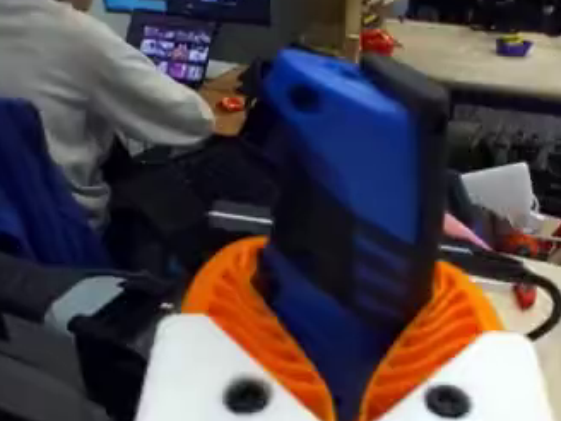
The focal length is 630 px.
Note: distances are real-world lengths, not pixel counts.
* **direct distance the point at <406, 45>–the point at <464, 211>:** 160 centimetres
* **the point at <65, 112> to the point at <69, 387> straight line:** 97 centimetres
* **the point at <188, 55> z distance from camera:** 193 centimetres
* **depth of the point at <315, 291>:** 17 centimetres
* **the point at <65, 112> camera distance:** 129 centimetres
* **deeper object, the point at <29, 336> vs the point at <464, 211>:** the point at <464, 211>
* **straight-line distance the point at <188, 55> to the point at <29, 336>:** 162 centimetres
